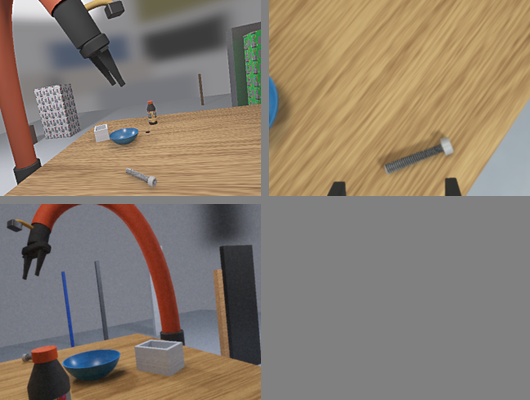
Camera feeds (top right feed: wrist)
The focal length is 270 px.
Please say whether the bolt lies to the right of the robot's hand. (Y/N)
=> Y
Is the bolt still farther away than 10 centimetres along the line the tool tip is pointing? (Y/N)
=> Y
